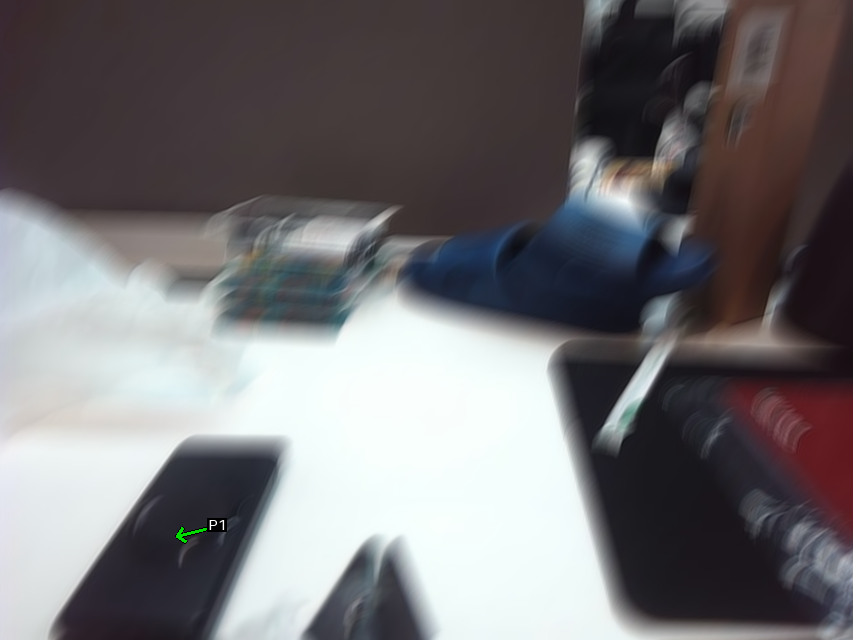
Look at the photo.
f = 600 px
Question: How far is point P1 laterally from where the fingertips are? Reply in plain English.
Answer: Laterally, point P1 lies away from the gripper tips by 127 mm to the left.

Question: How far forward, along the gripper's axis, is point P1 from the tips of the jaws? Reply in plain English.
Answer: The gripper's remaining advance to be level with point P1 is 145 mm.

